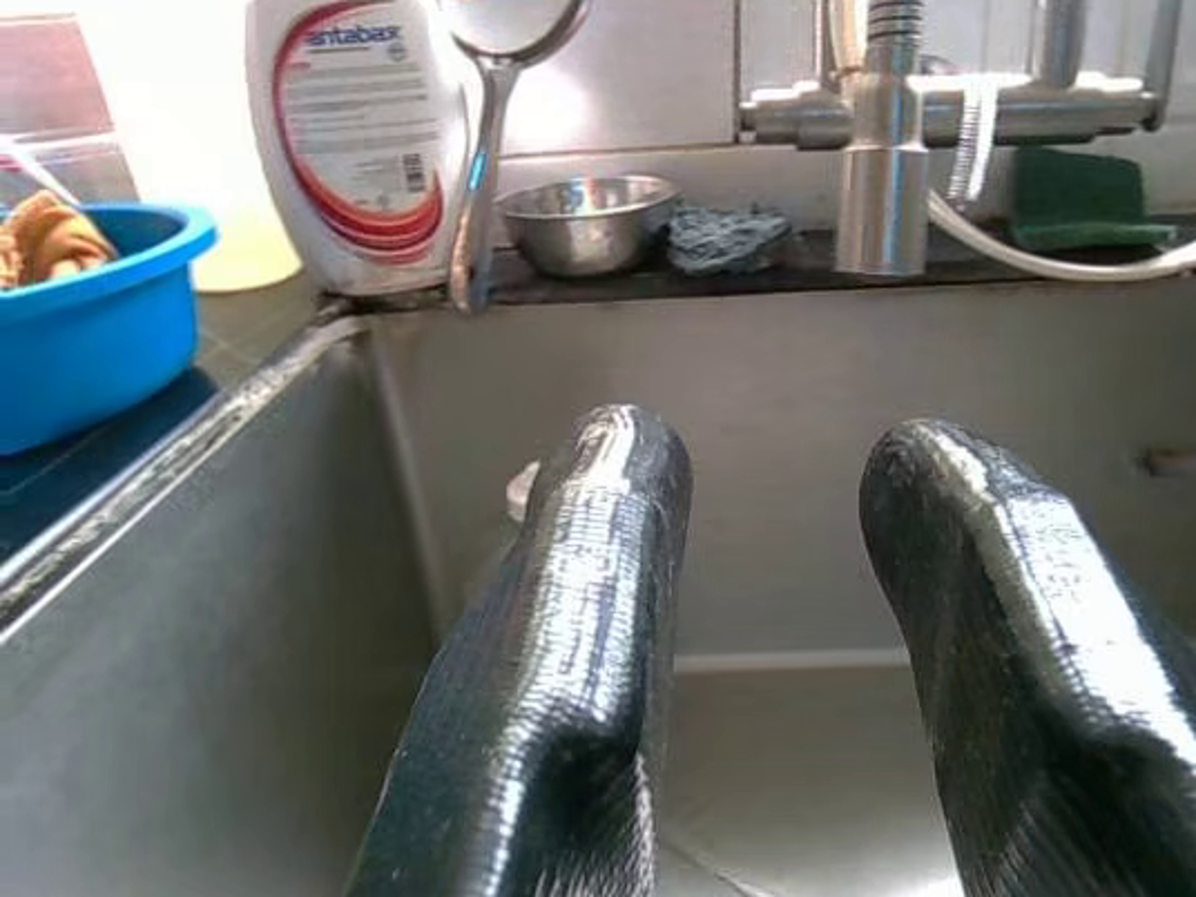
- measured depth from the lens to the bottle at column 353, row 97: 380mm.
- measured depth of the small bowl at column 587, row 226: 403mm.
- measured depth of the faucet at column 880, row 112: 226mm.
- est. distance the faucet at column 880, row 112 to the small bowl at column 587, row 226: 203mm.
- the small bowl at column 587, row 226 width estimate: 74mm.
